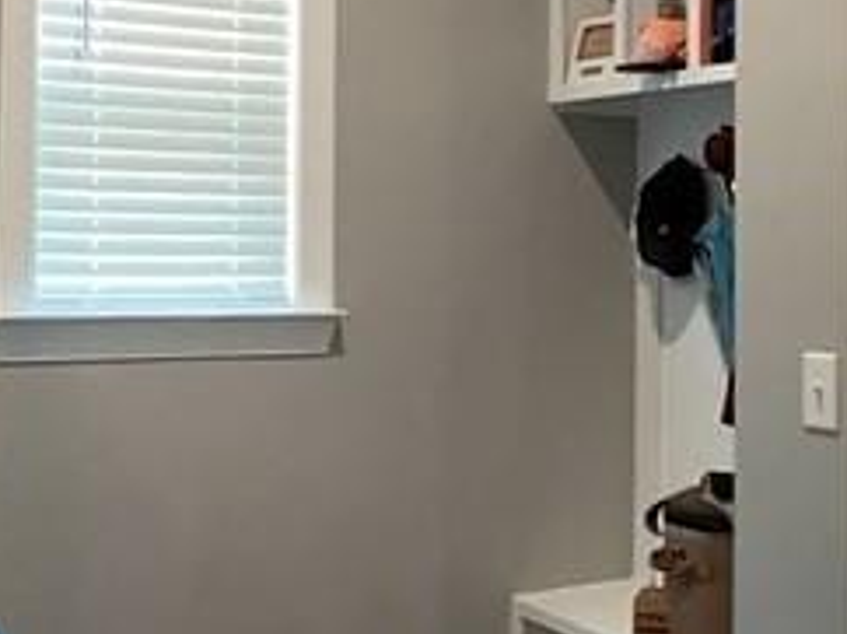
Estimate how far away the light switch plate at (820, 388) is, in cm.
250.4
